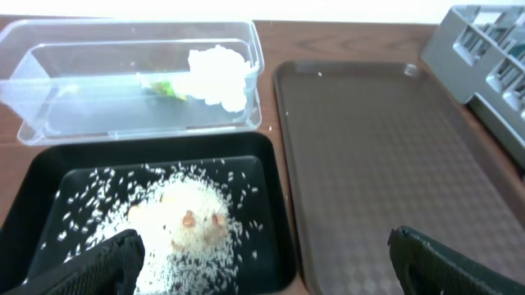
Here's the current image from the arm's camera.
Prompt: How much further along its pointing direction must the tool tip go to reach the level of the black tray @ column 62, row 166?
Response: 20.5cm

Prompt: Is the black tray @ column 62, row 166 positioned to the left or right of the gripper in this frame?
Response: left

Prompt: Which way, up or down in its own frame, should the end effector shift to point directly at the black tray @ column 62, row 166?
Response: down

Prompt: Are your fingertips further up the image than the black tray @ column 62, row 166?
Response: no

